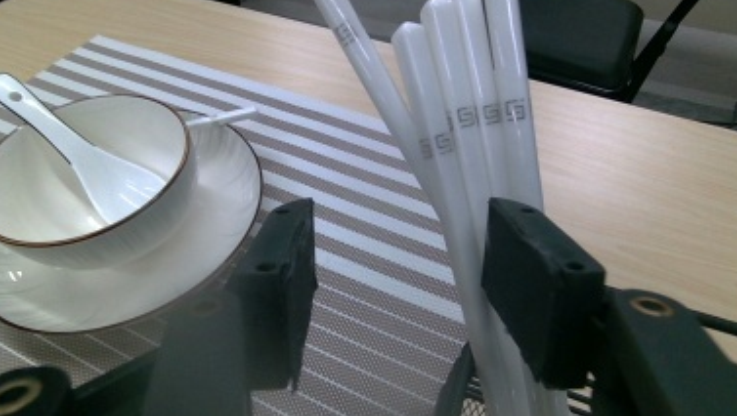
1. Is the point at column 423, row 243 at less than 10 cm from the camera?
No.
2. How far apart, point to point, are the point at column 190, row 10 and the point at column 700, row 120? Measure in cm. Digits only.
153.1
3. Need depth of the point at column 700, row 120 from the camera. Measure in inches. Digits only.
53.1
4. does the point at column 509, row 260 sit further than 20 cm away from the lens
No.
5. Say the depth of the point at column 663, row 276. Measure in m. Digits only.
0.282
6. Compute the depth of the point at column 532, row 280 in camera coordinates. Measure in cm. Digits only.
7.7
